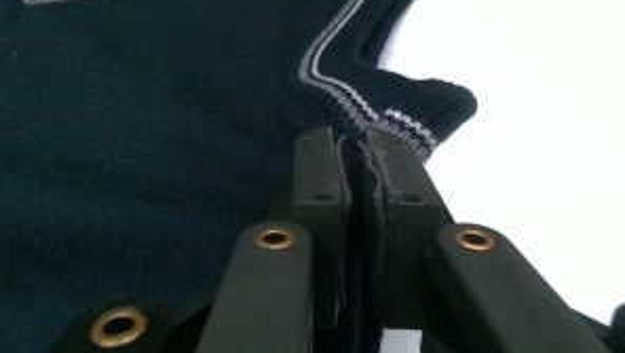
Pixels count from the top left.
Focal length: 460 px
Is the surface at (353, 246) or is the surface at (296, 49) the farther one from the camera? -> The surface at (296, 49), by depth.
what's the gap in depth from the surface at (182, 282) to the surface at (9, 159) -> Around 0.035 meters deeper.
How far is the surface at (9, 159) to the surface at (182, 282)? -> That's roughly 0.097 meters.
